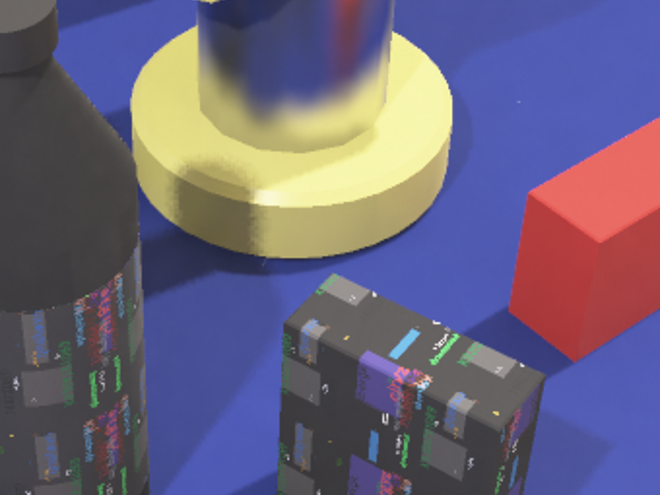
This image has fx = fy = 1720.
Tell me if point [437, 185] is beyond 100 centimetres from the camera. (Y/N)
N
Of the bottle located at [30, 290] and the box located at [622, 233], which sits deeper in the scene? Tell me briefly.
The box is further.
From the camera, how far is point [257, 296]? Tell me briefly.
The camera is 67.0 centimetres from point [257, 296].
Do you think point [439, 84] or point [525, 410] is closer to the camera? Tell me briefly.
The closer one is point [525, 410].
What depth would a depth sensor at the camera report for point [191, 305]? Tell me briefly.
That's 66.4 centimetres.
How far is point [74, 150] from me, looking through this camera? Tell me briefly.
That's 47.2 centimetres.
